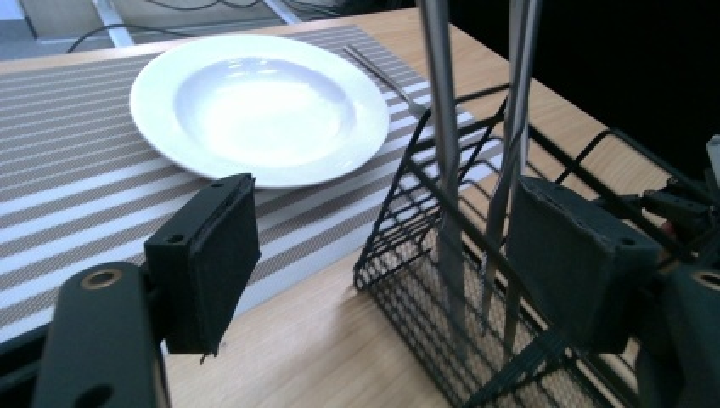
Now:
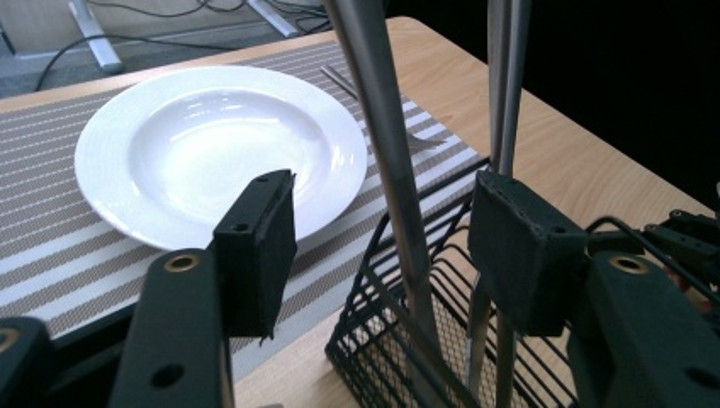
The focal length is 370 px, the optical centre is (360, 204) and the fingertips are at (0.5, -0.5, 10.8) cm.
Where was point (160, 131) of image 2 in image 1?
[203, 87]
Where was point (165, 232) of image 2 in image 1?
[213, 165]
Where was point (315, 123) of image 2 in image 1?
[341, 89]
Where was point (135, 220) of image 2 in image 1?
[187, 153]
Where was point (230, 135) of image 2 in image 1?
[264, 95]
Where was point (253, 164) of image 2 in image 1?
[285, 120]
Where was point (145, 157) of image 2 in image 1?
[190, 108]
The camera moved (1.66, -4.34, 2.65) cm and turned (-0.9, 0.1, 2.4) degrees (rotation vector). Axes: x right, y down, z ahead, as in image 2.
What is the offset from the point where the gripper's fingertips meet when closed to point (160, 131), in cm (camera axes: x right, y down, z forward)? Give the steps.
Match in image 1: (203, 87)
Lens distortion: small
Corrected for the turn = (203, 87) rotated by (0.9, -0.1, -2.4) degrees = (197, 87)
Disparity in y = 87 − 131 = -44 px
Pixels from centre = 87 − 204 = -117 px
Depth = (focal length × move down − pixels from centre × move ahead) / disparity = (370 × (-4.34) − (-117) × 2.65) / (-44) = (-1605.8 − (-310.05)) / (-44) = -1295.75 / (-44) = 29.4 cm
Right of the camera ≈ -16.0 cm
Down from the camera ≈ -5.8 cm
Offset = (right, down, depth) − fingertips = (-16.0, -5.8, 29.4) − (0.5, -0.5, 10.8) = (-16.5, -5.3, 18.6) cm
Would closing now pinch that exact spot? no
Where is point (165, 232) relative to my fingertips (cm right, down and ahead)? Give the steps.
Match in image 1: (213, 165)
Lens distortion: small
Corrected for the turn = (213, 165) rotated by (0.9, -0.1, -2.4) degrees = (210, 165)
Disparity in y = 165 − 232 = -67 px
Pixels from centre = 165 − 204 = -39 px
Depth = (focal length × move down − pixels from centre × move ahead) / disparity = (370 × (-4.34) − (-39) × 2.65) / (-67) = (-1605.8 − (-103.35)) / (-67) = -1502.45 / (-67) = 22.4 cm
Right of the camera = (x − centre x) × depth / focal length = (165 − 360) × 22.4 / 370 = -11.8 cm
Down from the camera = (y − centre y) × depth / focal length = (232 − 204) × 22.4 / 370 = 1.7 cm
Offset = (right, down, depth) − fingertips = (-11.8, 1.7, 22.4) − (0.5, -0.5, 10.8) = (-12.3, 2.2, 11.6) cm
Would closing now pinch that exact spot? no
